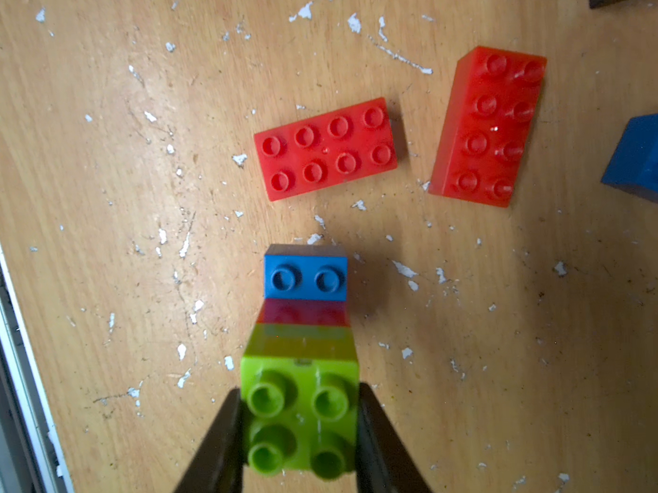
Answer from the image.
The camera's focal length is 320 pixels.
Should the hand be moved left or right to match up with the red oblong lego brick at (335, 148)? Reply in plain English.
The lateral correction needed for the red oblong lego brick at (335, 148) is to the right.
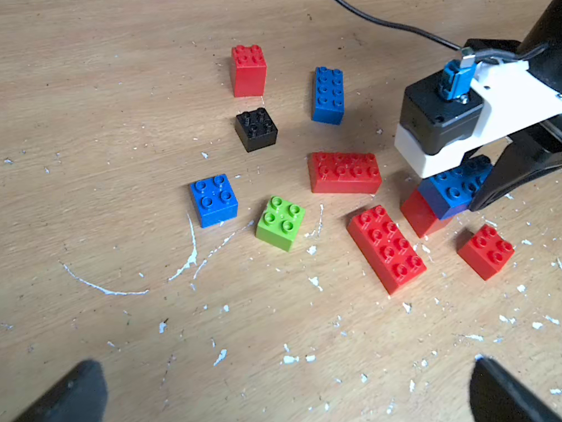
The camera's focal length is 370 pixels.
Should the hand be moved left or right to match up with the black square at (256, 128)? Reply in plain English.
The lateral correction needed for the black square at (256, 128) is to the left.
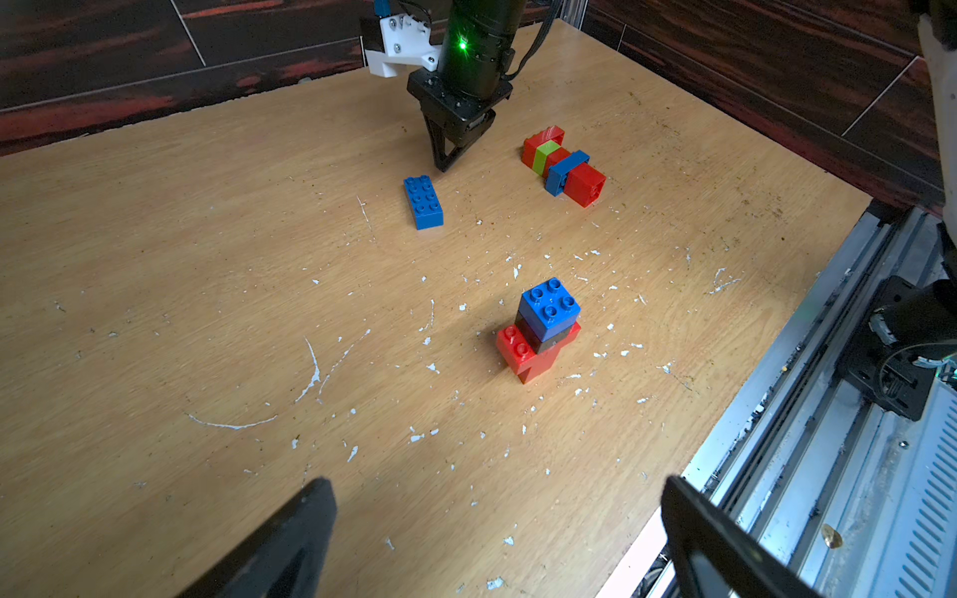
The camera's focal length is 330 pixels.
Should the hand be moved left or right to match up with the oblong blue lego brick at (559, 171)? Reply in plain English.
The lateral correction needed for the oblong blue lego brick at (559, 171) is to the right.
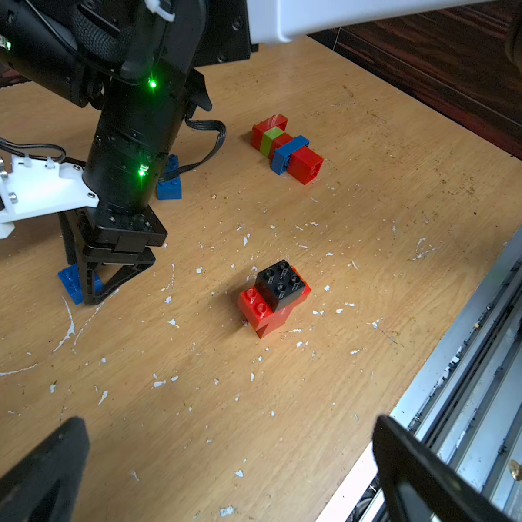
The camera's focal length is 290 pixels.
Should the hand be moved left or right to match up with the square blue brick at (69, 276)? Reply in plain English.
The lateral correction needed for the square blue brick at (69, 276) is to the left.
